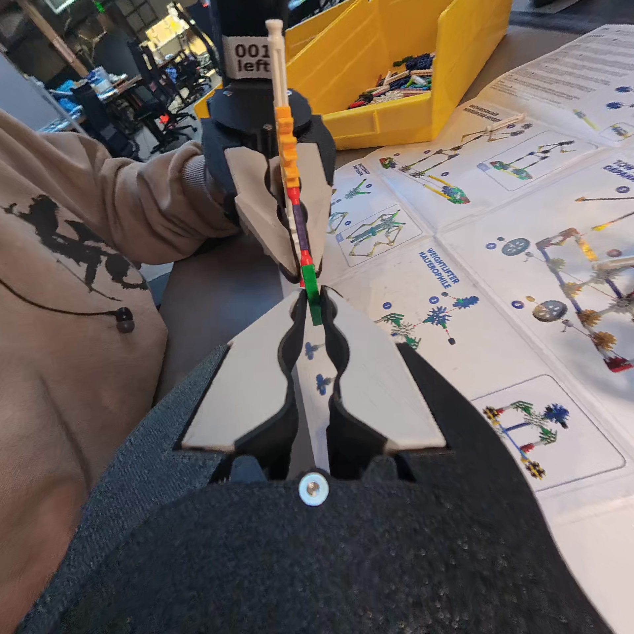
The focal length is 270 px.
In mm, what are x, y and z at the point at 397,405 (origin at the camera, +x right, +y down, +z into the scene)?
(22, 24, 73)

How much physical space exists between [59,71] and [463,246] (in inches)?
287.93

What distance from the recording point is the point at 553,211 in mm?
196

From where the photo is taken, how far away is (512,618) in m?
0.04

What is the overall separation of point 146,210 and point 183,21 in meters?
6.65

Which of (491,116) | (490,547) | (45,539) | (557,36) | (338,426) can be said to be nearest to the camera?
(490,547)

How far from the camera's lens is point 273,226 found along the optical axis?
16.0 cm

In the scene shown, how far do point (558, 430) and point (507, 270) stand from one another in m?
0.10

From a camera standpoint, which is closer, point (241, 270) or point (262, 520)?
point (262, 520)

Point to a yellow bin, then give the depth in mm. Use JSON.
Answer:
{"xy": [394, 116], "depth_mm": 292}

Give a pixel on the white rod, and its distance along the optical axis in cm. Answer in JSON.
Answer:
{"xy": [278, 58], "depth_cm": 10.8}

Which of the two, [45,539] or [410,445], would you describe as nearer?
[410,445]

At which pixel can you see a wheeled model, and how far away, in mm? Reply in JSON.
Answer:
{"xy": [583, 301], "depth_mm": 156}

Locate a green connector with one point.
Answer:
(313, 301)

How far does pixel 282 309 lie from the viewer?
0.11 m

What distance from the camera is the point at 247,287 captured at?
290 millimetres

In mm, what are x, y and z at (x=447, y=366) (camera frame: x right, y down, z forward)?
(81, 31, 166)

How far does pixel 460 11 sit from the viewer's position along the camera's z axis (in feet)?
0.80

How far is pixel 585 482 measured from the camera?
4.58 inches

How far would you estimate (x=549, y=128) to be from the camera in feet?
0.80

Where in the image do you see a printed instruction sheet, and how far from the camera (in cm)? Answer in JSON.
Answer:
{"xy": [480, 247], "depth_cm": 20.4}

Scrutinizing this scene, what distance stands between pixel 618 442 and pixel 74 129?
3476 mm
